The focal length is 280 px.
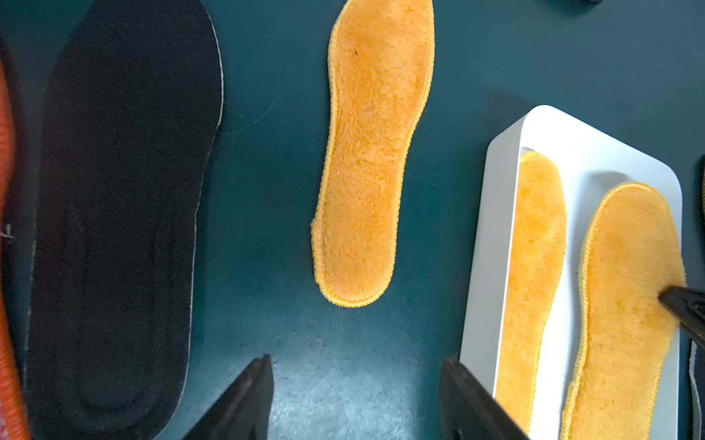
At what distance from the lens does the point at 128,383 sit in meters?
0.14

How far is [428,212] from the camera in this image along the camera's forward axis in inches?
7.99

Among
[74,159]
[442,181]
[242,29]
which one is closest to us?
[74,159]

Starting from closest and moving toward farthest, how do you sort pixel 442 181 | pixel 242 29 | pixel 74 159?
pixel 74 159
pixel 242 29
pixel 442 181

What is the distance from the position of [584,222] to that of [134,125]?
341 mm

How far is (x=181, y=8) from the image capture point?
164mm

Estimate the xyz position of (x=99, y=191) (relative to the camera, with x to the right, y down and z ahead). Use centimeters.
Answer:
(-12.8, -1.3, 14.3)

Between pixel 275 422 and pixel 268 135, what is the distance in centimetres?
16.1

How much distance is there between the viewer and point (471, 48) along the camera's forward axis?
22.7 centimetres

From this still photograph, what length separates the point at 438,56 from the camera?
0.22 m

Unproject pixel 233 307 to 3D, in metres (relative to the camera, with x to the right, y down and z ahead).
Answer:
(-0.068, 0.047, 0.161)

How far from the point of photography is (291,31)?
0.18 m

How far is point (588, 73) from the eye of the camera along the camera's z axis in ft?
0.88

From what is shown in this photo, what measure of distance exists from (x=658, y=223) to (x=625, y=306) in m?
0.07

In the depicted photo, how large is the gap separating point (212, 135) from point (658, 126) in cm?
43.8

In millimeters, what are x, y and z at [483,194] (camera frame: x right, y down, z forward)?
(99, -18, 207)

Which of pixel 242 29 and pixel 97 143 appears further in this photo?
pixel 242 29

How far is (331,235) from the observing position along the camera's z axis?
0.575 feet

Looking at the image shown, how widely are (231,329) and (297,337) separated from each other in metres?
0.04

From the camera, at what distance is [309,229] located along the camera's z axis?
17.7cm

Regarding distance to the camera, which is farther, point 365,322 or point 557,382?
point 557,382

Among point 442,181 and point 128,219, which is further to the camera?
point 442,181

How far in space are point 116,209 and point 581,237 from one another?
1.112 feet
